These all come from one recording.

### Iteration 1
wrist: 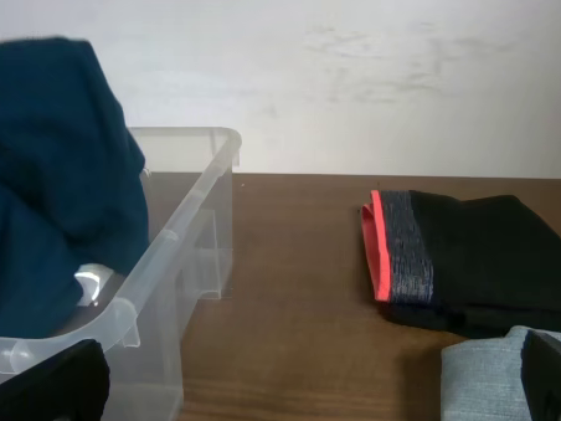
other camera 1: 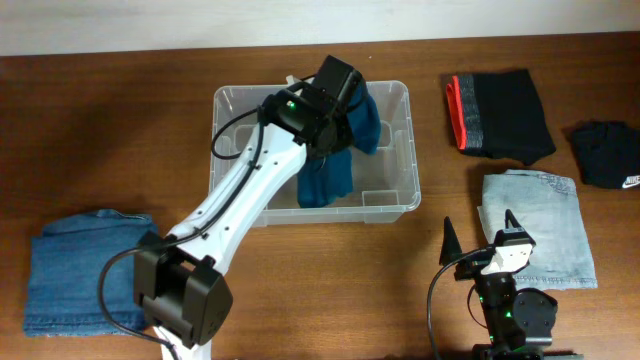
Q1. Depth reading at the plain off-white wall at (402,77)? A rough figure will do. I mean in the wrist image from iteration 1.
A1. 0.55 metres


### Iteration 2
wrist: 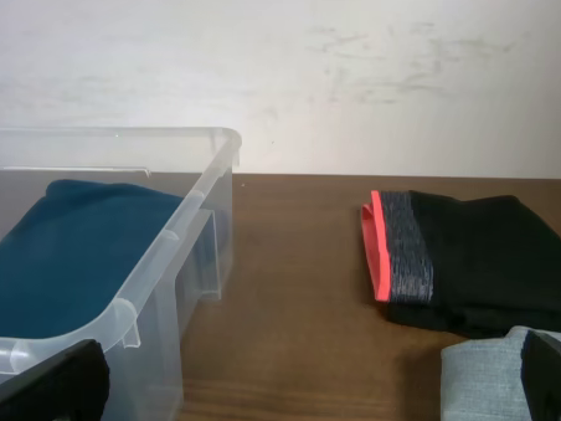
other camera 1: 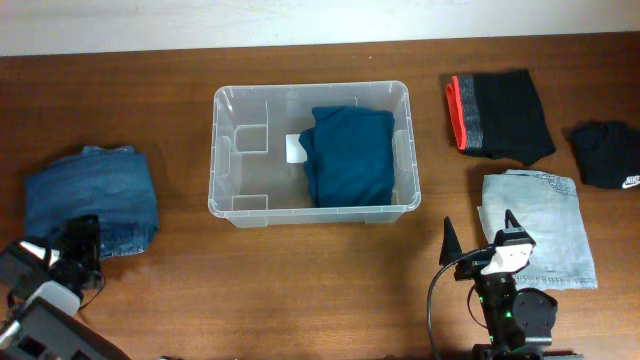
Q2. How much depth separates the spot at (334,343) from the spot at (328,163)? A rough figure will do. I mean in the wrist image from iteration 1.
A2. 0.29 metres

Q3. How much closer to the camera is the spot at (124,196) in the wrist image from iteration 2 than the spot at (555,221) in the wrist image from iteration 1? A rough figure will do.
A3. 0.11 metres


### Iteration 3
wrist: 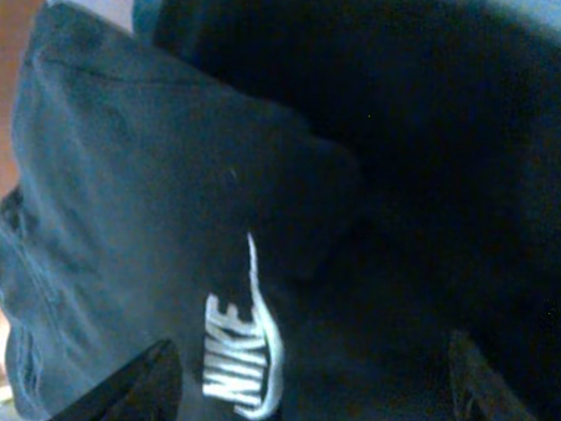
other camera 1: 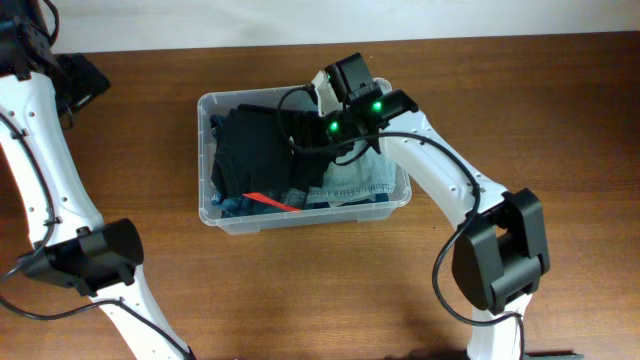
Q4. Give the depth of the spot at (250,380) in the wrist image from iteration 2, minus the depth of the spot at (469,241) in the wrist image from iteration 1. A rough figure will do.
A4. -0.10 metres

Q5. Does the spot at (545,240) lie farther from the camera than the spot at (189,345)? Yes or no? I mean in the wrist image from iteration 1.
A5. Yes

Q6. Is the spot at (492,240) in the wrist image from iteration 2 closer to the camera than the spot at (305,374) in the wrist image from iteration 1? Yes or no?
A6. No

